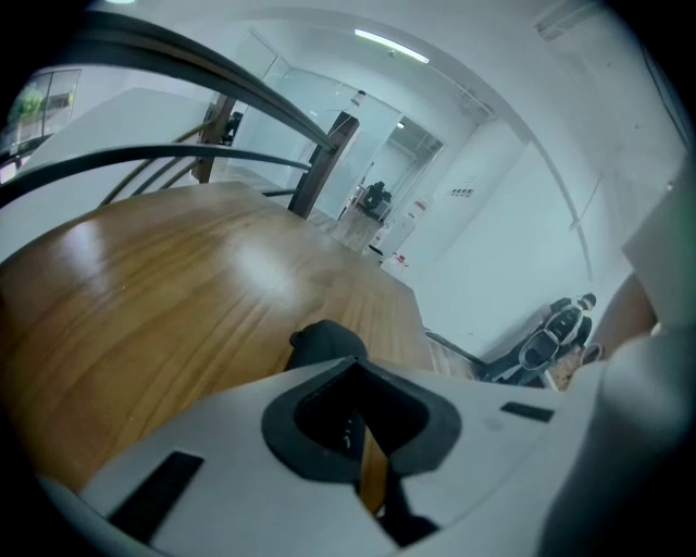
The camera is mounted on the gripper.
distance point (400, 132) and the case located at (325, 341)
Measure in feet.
It comes to 20.4 ft.
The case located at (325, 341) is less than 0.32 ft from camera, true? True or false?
false
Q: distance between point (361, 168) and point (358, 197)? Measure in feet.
Around 9.1 ft.
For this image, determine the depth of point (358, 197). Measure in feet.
That's 17.8 ft.
